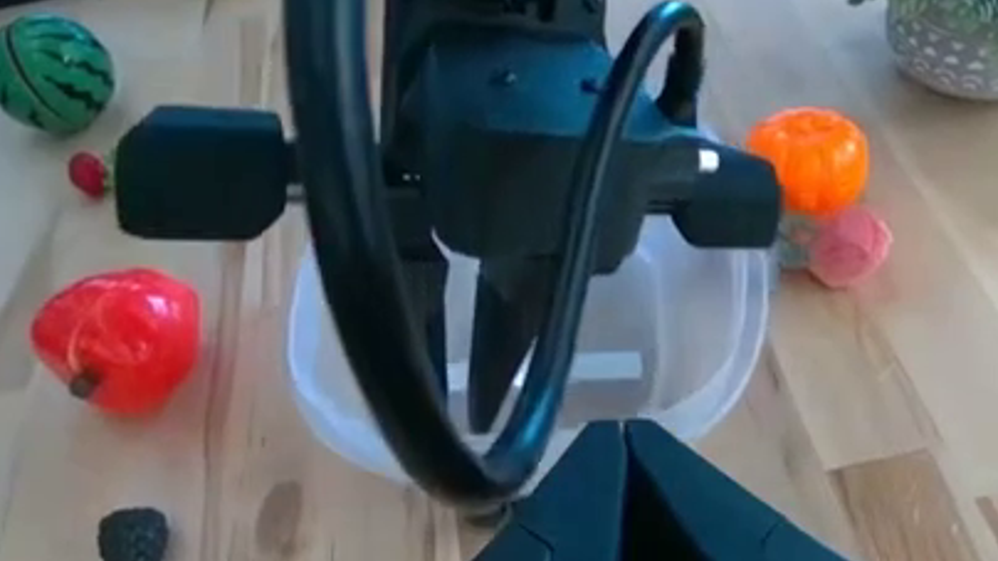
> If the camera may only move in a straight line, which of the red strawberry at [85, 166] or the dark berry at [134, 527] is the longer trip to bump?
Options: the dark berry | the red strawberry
the red strawberry
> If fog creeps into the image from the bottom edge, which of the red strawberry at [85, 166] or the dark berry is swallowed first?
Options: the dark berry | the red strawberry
the dark berry
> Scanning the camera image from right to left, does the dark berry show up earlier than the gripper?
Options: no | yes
no
